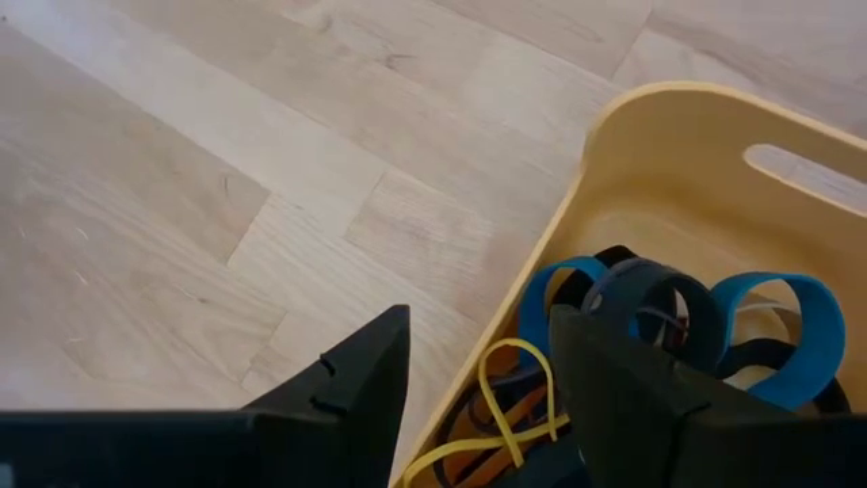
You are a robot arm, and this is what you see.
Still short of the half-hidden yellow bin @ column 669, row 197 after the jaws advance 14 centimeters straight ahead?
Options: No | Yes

No

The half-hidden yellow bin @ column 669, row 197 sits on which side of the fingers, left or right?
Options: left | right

right

